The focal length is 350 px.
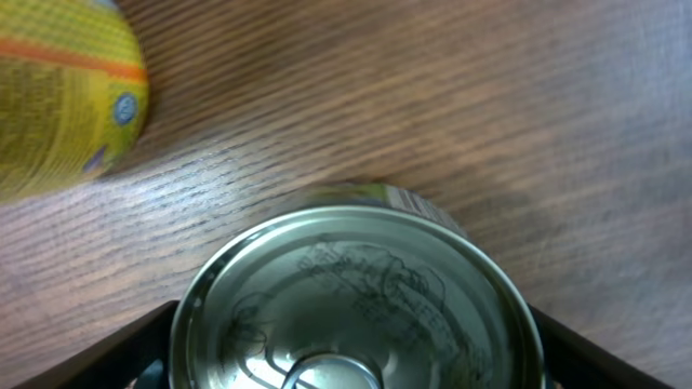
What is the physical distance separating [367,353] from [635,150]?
0.085m

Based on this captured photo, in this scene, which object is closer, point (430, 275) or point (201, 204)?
point (430, 275)

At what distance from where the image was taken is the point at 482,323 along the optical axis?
69 millimetres

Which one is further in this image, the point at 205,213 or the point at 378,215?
the point at 205,213

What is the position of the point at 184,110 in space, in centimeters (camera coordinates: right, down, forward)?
(-4.4, -2.3, 9.5)

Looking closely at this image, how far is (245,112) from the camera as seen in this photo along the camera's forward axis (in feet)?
0.308

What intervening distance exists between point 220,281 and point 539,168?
0.083 metres

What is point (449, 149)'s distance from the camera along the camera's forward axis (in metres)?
0.093

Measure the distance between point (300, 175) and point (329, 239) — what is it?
0.108 feet

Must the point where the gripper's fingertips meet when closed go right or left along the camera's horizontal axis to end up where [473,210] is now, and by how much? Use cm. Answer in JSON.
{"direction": "right", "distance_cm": 3.5}

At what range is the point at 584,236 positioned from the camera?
9.5 cm

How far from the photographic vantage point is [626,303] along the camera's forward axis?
0.324ft

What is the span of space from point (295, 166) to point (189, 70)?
0.124ft

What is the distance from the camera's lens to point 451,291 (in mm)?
69

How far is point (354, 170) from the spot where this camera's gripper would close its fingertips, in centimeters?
4.1

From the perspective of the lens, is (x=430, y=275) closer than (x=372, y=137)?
Yes

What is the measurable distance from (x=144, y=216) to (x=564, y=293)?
0.124 m

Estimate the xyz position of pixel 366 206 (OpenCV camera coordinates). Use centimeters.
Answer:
(0.4, 0.2, 6.8)

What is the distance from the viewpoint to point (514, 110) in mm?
89

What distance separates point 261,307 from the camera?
0.233ft

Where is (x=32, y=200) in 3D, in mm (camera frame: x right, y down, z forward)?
(-93, 2, 103)

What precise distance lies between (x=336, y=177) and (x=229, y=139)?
0.031 meters

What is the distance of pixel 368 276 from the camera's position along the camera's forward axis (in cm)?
6.9

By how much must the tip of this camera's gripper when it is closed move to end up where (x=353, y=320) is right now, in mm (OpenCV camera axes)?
(2, -9, -25)
